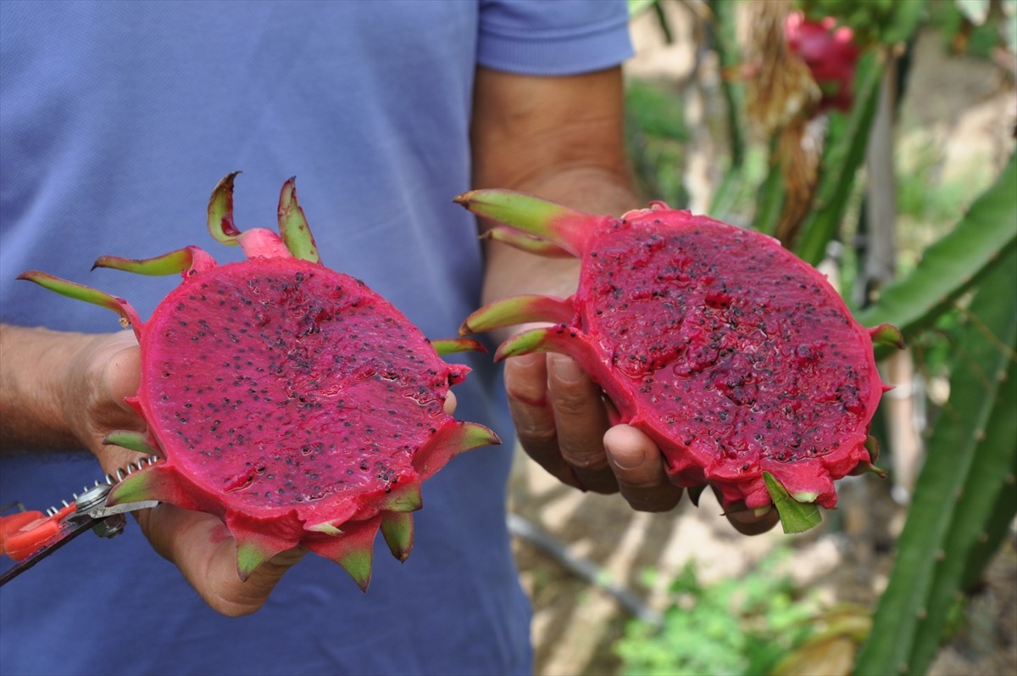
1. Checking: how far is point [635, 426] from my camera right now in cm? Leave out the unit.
46.0
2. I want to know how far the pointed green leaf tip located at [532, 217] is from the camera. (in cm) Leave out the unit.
48.9
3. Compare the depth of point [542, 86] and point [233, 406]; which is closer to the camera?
point [233, 406]
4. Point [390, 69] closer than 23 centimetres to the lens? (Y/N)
N
